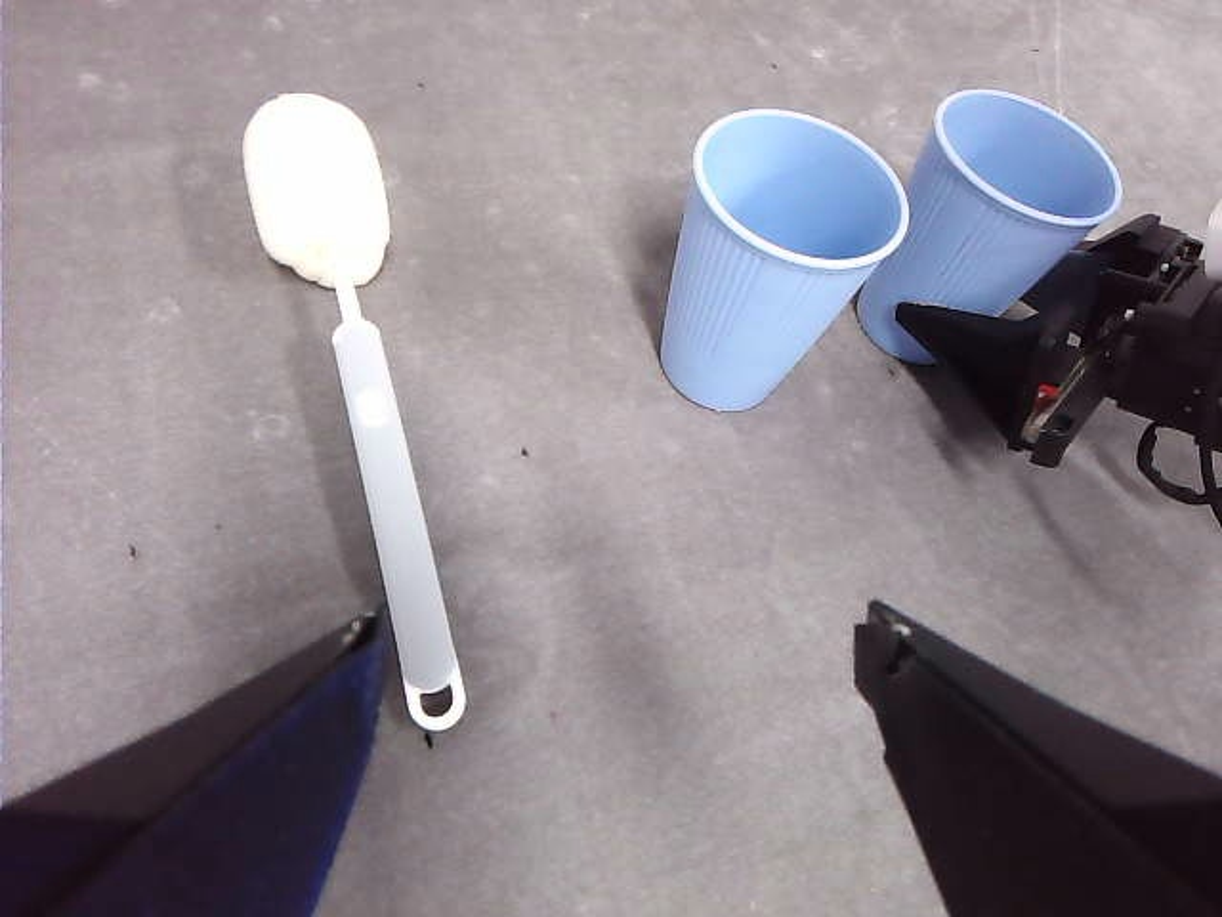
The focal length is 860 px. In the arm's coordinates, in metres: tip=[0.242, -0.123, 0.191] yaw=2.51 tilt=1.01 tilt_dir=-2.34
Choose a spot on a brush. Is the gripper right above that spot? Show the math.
Brush: at (384, 480)
Spot straight below the gripper: (515, 874)
Error right in the image ≈ -0.058 m
Error up in the image ≈ 0.124 m
Image right, in the arm's axes = (cos(yaw), sin(yaw)) = (cos(2.51), sin(2.51)) = (-0.807, 0.590)
Image up, in the arm's axes = (-sin(yaw), cos(yaw)) = (-0.590, -0.807)
Move = error right · image right + error up · image up = -0.058 · (-0.807, 0.590) + 0.124 · (-0.590, -0.807) = (-0.026, -0.134) m
Target = tip + move = (0.242, -0.123) + (-0.026, -0.134) = (0.216, -0.257) m
Length of the move = √((-0.026)² + (-0.134)²) = 0.136 m
Lined up (within 0.02 m)? 0.136 ≥ 0.02, so no
